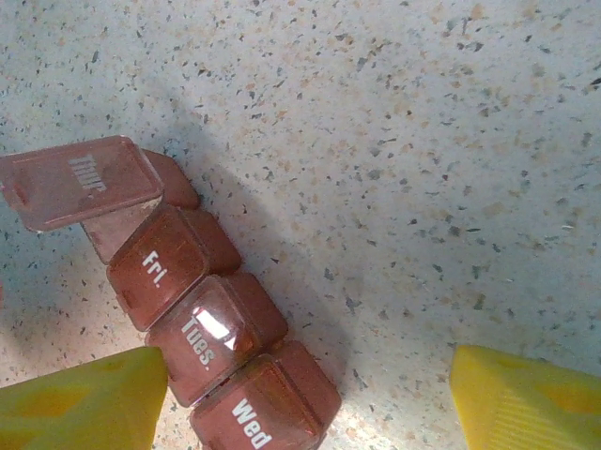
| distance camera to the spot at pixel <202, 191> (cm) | 14.1 |
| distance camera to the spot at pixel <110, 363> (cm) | 8.0 |
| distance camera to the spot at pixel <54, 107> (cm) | 17.6 |
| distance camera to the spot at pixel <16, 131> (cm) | 18.8 |
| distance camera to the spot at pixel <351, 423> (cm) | 11.7 |
